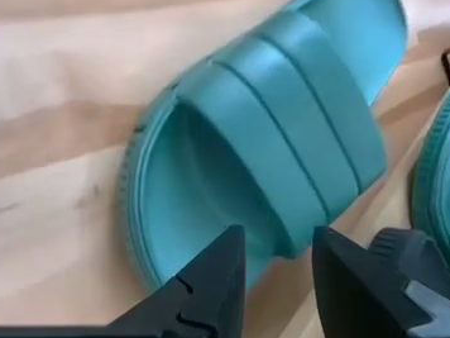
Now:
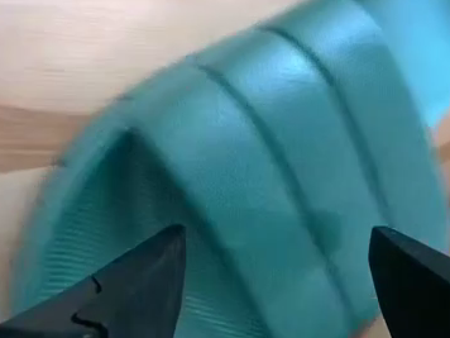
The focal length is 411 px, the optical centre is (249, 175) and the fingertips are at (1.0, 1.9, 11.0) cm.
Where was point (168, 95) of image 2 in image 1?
[200, 80]
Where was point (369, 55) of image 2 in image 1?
[316, 48]
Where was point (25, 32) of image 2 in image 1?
[117, 58]
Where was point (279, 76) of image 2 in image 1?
[265, 65]
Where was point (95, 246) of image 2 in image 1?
[166, 180]
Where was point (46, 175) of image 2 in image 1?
[135, 141]
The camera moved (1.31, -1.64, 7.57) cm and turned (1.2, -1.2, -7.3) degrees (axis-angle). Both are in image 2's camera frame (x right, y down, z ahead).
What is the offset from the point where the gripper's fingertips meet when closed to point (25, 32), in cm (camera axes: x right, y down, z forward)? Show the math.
Match in image 1: (117, 58)
Lens distortion: small
Corrected for the turn = (117, 58) rotated by (-1.2, 1.2, 7.3) degrees = (142, 53)
Shift in x = 142 - 25 = 117 px
Pixels from centre = 142 - 249 = -107 px
Depth = (focal length * move right - pixels from centre * move ahead) / shift = (411 * 1.31 - (-107) * 7.57) / 117 = (538.41 - (-809.99)) / 117 = 1348.4 / 117 = 11.5 cm
Right of the camera = (x - centre x) * depth / focal length = (25 - 249) * 11.5 / 411 = -6.3 cm
Down from the camera = (y - centre y) * depth / focal length = (32 - 175) * 11.5 / 411 = -4.0 cm
Offset = (right, down, depth) - fingertips = (-6.3, -4.0, 11.5) - (1.0, 1.9, 11.0) = (-7.3, -5.9, 0.5) cm
Between the fingers? no
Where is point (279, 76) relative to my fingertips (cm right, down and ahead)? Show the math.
Match in image 1: (265, 65)
Lens distortion: small
Corrected for the turn = (265, 65) rotated by (-1.2, 1.2, 7.3) degrees = (287, 77)
Shift in x = 287 - 279 = 8 px, too small to triangulate
Estimated depth ~ 10.4 cm
Right of the camera = (x - centre x) * depth / focal length = (279 - 249) * 10.4 / 411 = 0.8 cm
Down from the camera = (y - centre y) * depth / focal length = (76 - 175) * 10.4 / 411 = -2.5 cm
Offset = (right, down, depth) - fingertips = (0.8, -2.5, 10.4) - (1.0, 1.9, 11.0) = (-0.2, -4.4, -0.6) cm
Between the fingers? no
